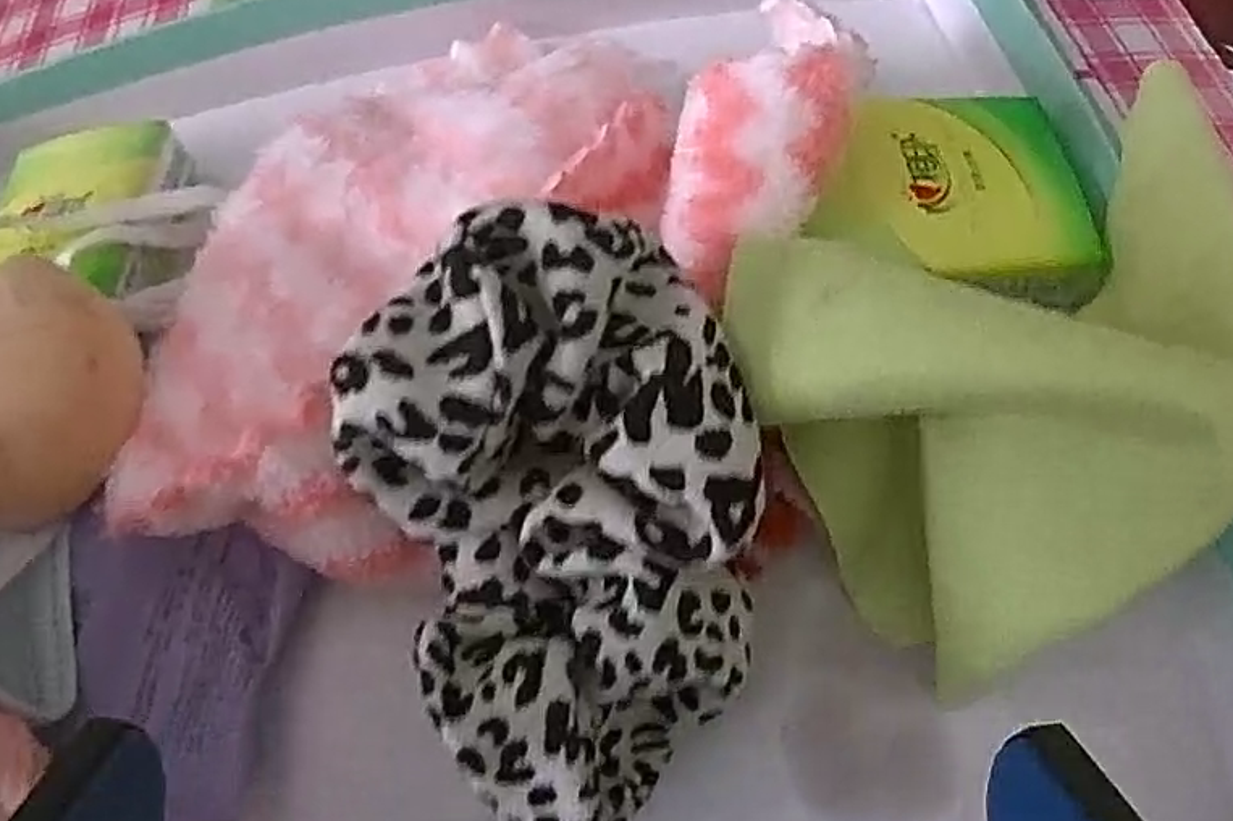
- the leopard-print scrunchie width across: 2.1 inches
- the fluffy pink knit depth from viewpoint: 7.2 inches
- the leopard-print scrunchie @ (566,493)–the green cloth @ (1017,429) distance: 2.6 inches
